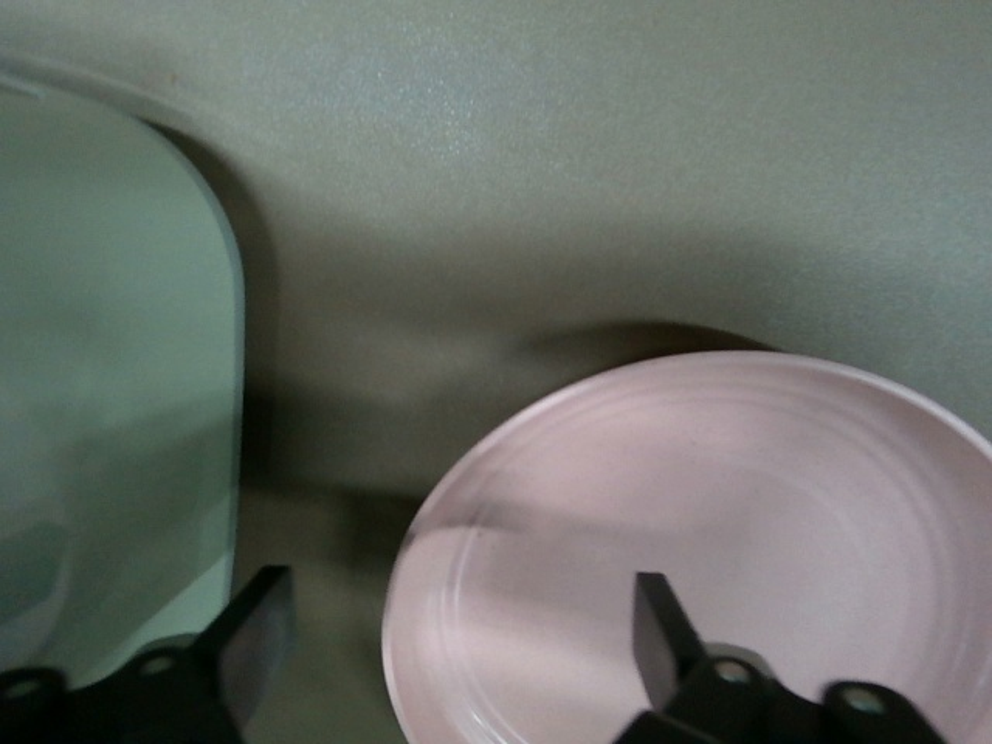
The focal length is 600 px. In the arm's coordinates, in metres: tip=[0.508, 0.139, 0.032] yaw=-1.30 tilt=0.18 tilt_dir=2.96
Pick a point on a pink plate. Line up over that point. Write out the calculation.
Pink plate: pixel (713, 529)
Going straight down, the gripper lands at: (475, 552)
Error right in the image ≈ 0.075 m
Error up in the image ≈ 0.006 m
Image right, in the arm's axes = (cos(yaw), sin(yaw)) = (cos(-1.30), sin(-1.30)) = (0.267, -0.964)
Image up, in the arm's axes = (-sin(yaw), cos(yaw)) = (0.964, 0.267)
Move = error right × image right + error up × image up = 0.075 × (0.267, -0.964) + 0.006 × (0.964, 0.267) = (0.026, -0.071) m
Goal = tip + move = (0.508, 0.139) + (0.026, -0.071) = (0.534, 0.068) m
Length of the move = √(0.026² + (-0.071)²) = 0.076 m
Lined up before moving (within 0.02 m)? 0.076 ≥ 0.02, so no
